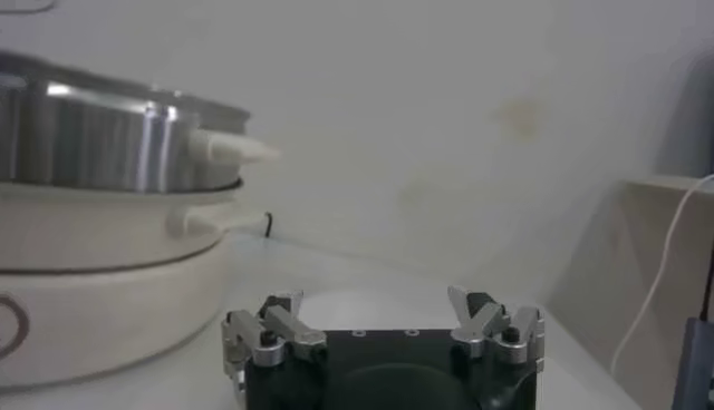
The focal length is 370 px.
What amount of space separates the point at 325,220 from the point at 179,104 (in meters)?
0.434

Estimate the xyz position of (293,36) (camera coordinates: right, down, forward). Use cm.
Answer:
(-11.8, -29.9, 63.8)

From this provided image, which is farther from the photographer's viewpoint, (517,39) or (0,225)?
(517,39)

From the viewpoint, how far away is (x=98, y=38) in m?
0.662

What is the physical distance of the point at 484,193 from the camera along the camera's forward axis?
0.651m

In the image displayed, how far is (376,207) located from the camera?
669 millimetres

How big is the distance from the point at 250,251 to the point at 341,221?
0.171 meters

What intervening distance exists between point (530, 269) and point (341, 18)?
559 mm

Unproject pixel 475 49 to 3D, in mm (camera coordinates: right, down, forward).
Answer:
(196, -268, 620)

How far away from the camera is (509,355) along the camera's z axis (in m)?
0.142

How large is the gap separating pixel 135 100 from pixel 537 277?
26.28 inches

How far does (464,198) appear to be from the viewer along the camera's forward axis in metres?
0.655

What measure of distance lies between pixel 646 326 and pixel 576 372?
0.304m

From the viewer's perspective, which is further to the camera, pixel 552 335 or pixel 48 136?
pixel 552 335

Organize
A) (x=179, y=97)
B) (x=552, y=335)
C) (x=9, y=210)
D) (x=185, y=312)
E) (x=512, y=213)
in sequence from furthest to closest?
(x=512, y=213) > (x=552, y=335) > (x=185, y=312) > (x=179, y=97) > (x=9, y=210)

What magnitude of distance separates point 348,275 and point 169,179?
1.221 feet

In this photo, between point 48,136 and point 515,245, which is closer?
point 48,136

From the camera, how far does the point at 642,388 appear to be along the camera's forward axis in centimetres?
56.3

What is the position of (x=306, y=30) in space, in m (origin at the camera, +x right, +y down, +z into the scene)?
(-0.096, -0.307, 0.635)

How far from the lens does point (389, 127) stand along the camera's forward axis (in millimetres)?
647

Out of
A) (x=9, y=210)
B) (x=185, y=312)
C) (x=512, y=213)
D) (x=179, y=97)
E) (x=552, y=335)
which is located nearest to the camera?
(x=9, y=210)

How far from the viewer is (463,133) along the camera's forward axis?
0.639 m

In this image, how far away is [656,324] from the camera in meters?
0.633
